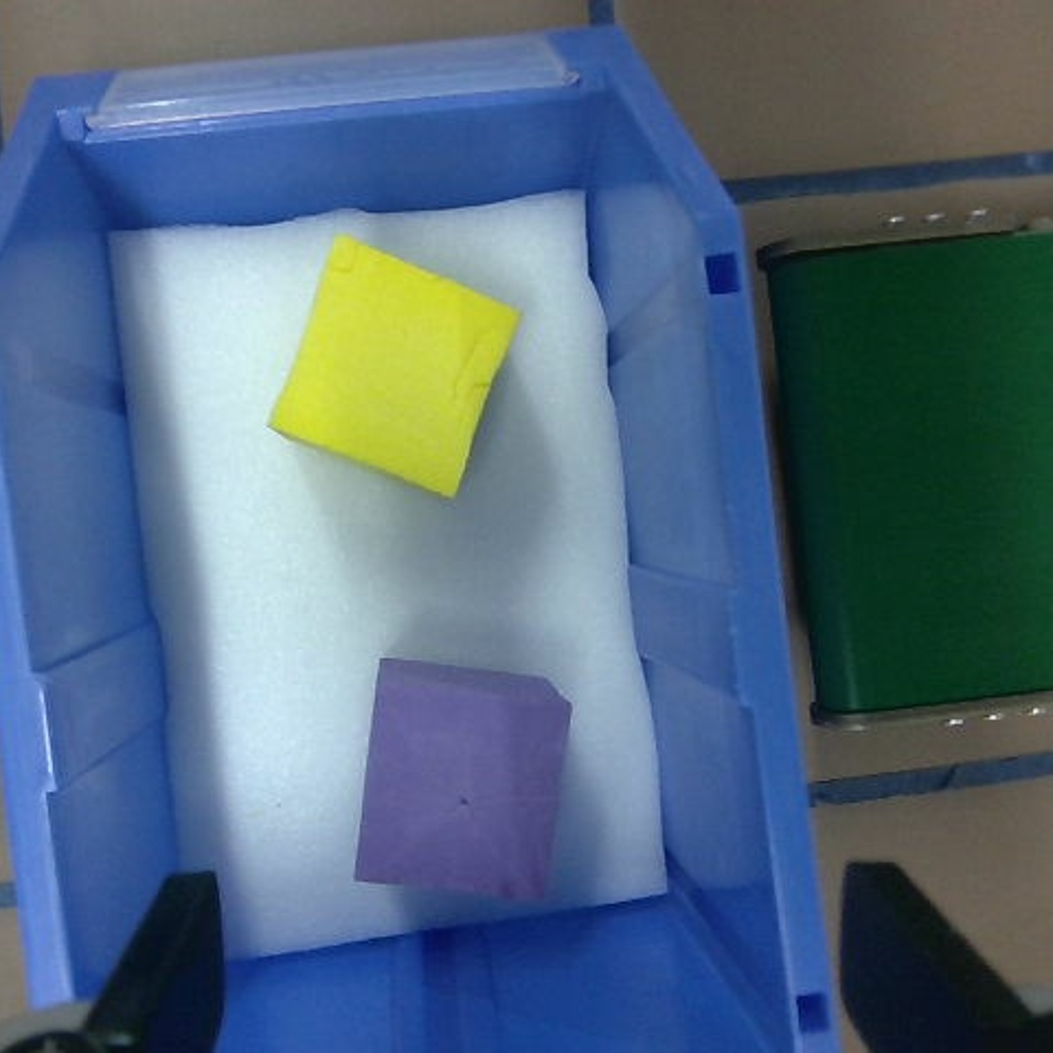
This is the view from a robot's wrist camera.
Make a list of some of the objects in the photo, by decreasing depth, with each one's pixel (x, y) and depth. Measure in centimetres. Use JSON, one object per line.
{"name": "white foam sheet", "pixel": [281, 573], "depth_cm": 35.8}
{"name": "purple cube", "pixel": [463, 766], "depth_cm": 30.1}
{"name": "yellow cube", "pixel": [395, 365], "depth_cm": 29.8}

